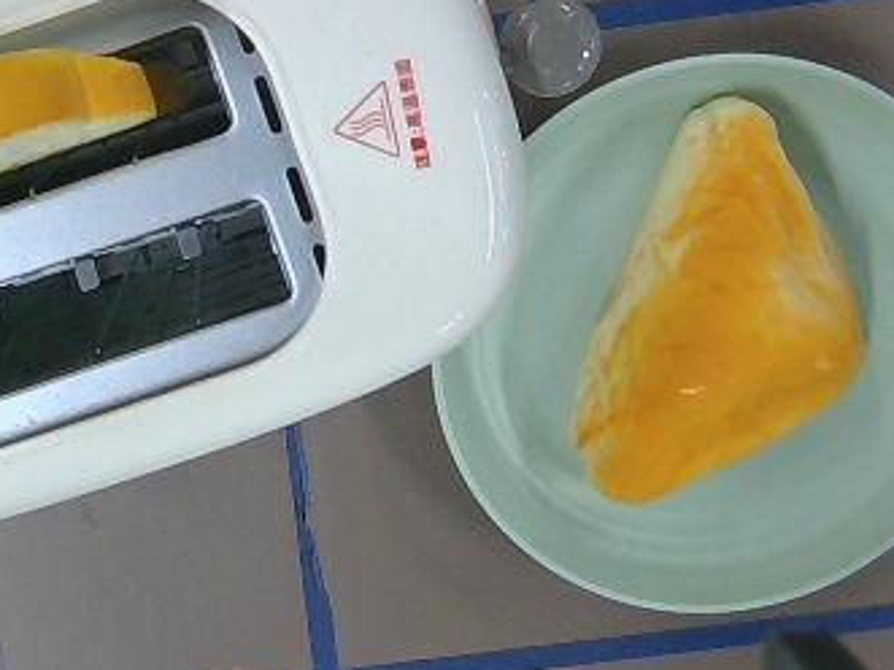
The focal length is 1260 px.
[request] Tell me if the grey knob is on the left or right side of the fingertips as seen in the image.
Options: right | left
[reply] right
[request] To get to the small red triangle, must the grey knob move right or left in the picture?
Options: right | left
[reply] left
